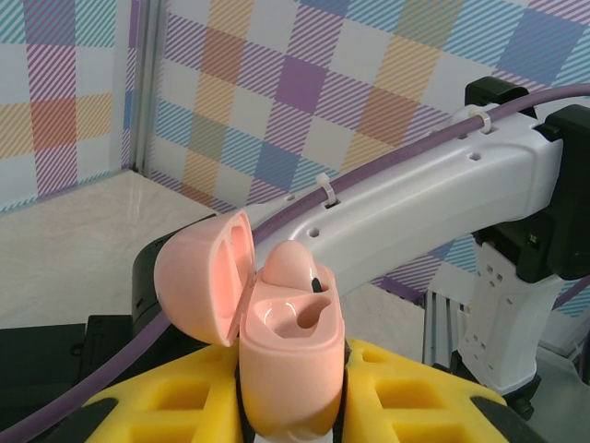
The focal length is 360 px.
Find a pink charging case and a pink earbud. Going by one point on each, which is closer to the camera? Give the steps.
Pink charging case: pixel (214, 295), depth ≈ 6.4 cm
Pink earbud: pixel (289, 267), depth ≈ 8.5 cm
Comparison: 6.4 < 8.5
Closer: pink charging case
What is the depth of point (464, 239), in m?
0.703
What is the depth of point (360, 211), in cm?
18.0
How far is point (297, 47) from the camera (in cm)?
67.9
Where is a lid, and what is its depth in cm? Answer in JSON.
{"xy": [206, 265], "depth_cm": 6.3}
